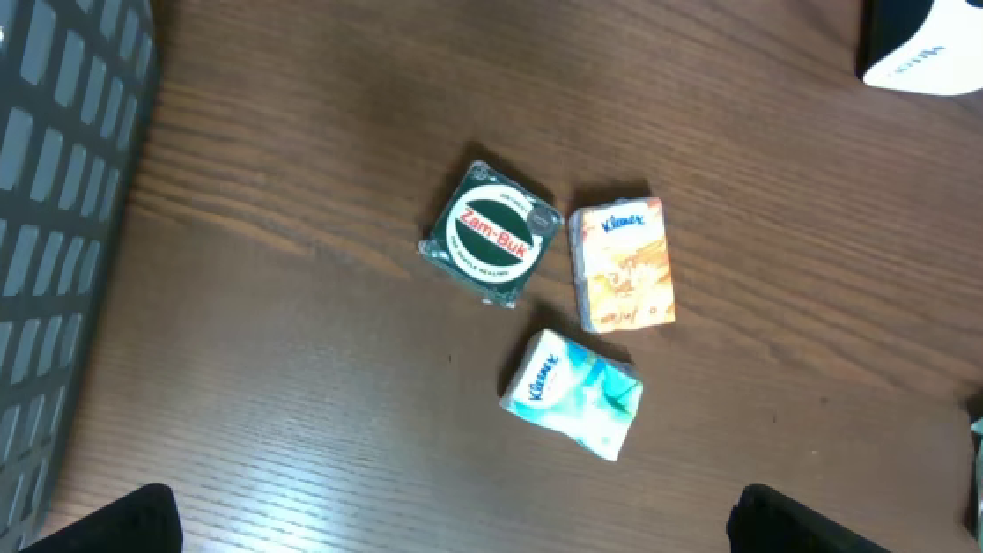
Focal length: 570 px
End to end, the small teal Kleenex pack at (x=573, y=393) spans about 7.3 cm.
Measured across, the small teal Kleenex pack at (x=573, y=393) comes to 4.8 cm.
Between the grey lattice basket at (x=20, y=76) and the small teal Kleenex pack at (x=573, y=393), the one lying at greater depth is the small teal Kleenex pack.
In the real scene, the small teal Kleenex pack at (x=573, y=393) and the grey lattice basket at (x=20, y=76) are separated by 27.7 cm, point to point.
